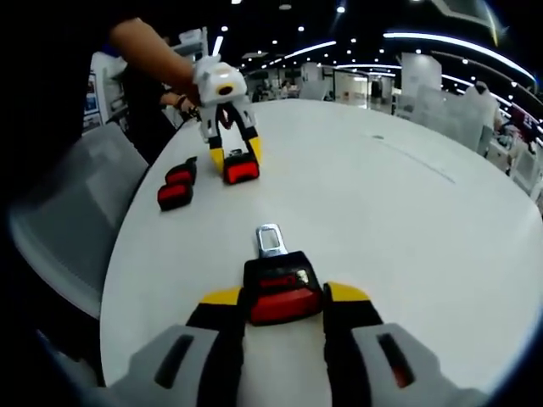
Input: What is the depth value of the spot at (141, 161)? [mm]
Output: 382 millimeters
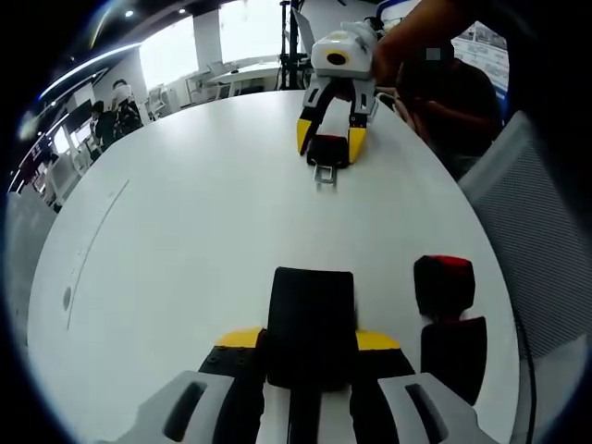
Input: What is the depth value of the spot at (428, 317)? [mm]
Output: 123 millimeters
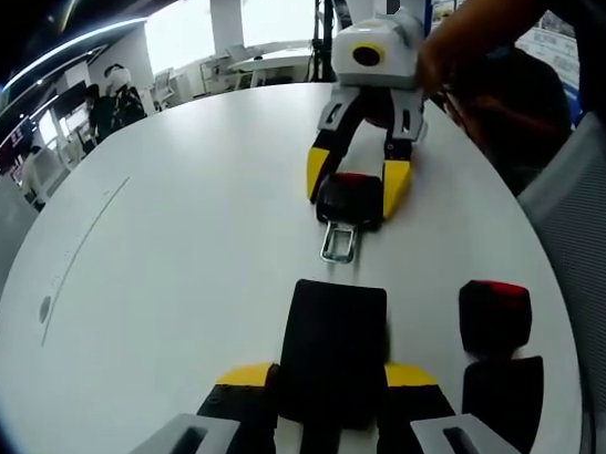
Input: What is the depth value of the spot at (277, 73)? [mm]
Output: 2027 millimeters
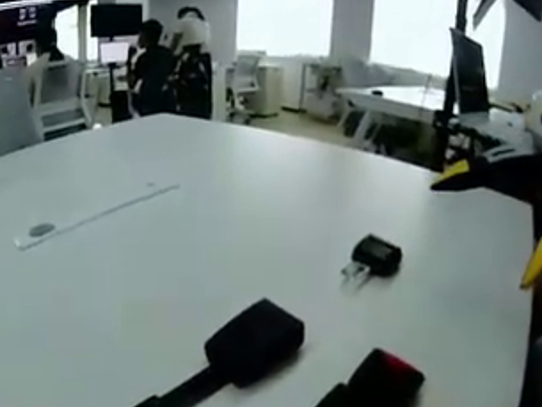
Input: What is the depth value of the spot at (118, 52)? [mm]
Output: 3531 millimeters
